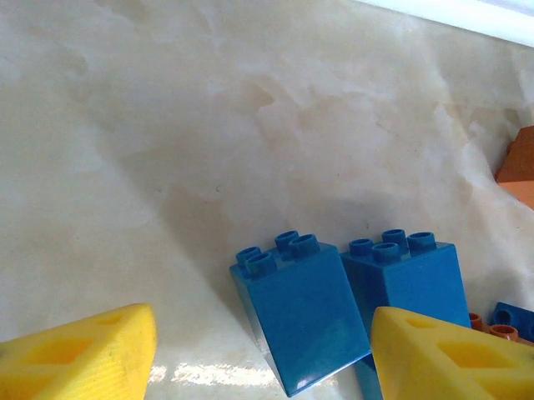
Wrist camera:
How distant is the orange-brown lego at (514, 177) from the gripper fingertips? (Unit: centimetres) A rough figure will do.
My estimate: 14 centimetres.
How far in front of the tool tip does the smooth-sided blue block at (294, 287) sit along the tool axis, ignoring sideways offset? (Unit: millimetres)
Approx. 9 millimetres.
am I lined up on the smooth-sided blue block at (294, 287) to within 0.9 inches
yes
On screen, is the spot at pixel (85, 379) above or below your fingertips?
The spot at pixel (85, 379) appears below the fingertips in the image.
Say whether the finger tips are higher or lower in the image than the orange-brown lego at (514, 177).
In the image, the finger tips appear lower than the orange-brown lego at (514, 177).
